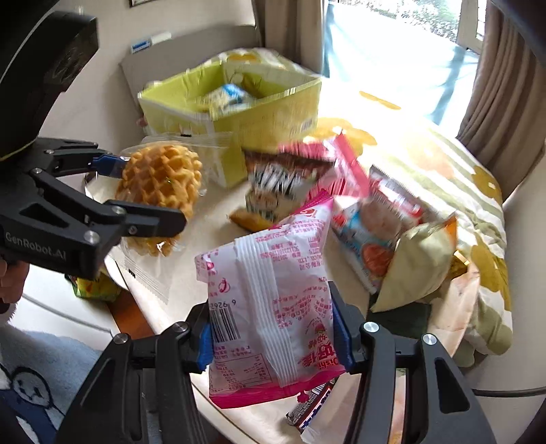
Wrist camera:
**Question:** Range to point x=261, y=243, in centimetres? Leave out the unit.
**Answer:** 8.6

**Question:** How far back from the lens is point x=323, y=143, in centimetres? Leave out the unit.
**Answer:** 27.1

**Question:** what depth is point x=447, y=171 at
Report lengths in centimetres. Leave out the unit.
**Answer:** 60.5

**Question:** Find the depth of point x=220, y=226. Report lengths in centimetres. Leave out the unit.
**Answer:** 28.1

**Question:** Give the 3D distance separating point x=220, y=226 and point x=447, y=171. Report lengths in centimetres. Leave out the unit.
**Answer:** 88.0

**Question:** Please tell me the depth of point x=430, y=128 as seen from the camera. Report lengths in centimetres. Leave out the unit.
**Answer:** 74.2

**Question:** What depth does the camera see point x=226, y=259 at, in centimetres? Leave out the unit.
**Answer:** 8.3

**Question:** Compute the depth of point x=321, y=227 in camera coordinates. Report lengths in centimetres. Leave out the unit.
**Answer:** 9.5

